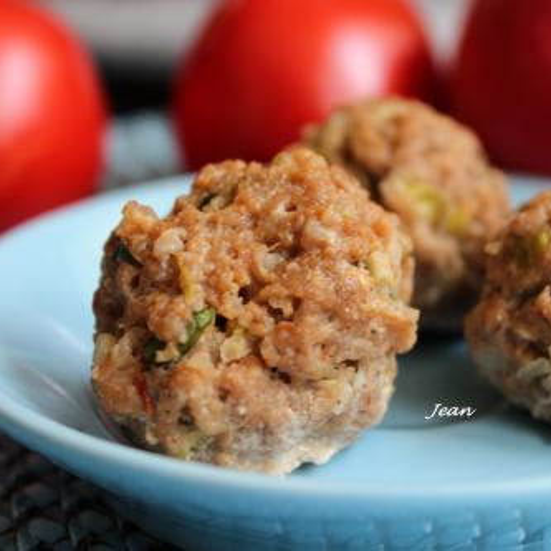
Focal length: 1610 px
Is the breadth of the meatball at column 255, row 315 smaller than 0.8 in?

no

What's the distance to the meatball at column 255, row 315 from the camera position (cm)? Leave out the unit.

20.2

